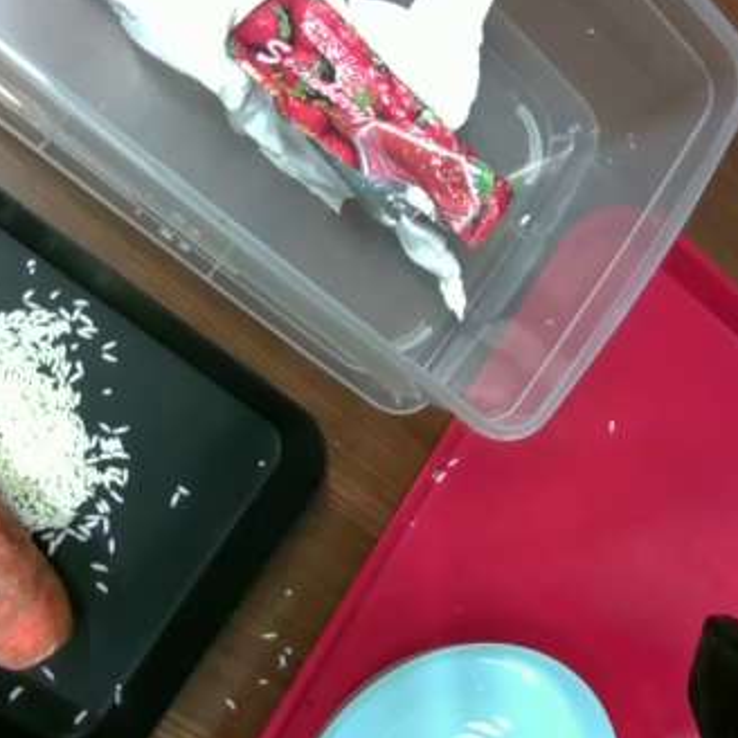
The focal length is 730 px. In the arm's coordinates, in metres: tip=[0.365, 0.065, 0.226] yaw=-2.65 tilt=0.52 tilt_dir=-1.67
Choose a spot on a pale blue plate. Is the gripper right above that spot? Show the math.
Pale blue plate: pixel (480, 723)
Going straight down, the gripper lands at: (176, 456)
Offset right in the picture ≈ 0.151 m
Offset up in the picture ≈ -0.141 m
Picture right, in the arm's axes = (cos(yaw), sin(yaw)) = (cos(-2.65), sin(-2.65)) = (-0.882, -0.472)
Picture up, in the arm's axes = (-sin(yaw), cos(yaw)) = (0.472, -0.882)
Move = offset right * picture right + offset up * picture up = 0.151 * (-0.882, -0.472) + (-0.141) * (0.472, -0.882) = (-0.200, 0.053) m
New position = tip + move = (0.365, 0.065) + (-0.200, 0.053) = (0.165, 0.118) m
Length of the move = sqrt((-0.200)^2 + 0.053^2) = 0.207 m
Lined up (within 0.02 m)? 0.207 >= 0.02, so no
